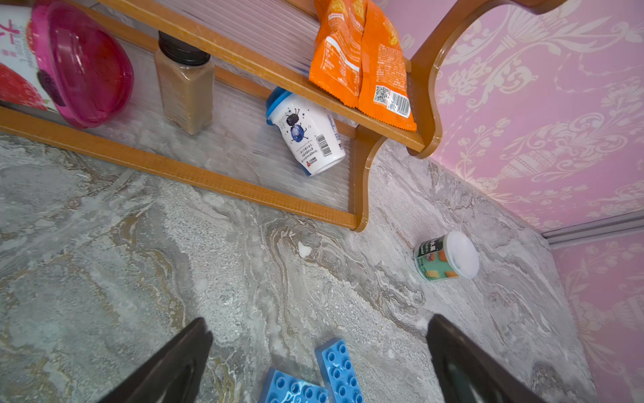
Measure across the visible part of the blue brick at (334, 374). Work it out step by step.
True size ≈ 3.5 cm
Edge pixels: (323, 378), (354, 369)
Size in the image = √((354 − 323)² + (378 − 369)²) = 32 px
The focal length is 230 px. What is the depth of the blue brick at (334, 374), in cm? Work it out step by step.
Depth = focal length × true size ÷ size in the image = 230 × 3.5 ÷ 32 = 25.2 cm
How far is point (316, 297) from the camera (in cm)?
29.0
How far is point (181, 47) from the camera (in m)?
0.203
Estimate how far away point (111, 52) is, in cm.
23.1
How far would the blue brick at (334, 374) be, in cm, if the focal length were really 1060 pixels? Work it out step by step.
Depth = focal length × true size ÷ size in the image = 1060 × 3.5 ÷ 32 = 115.9 cm
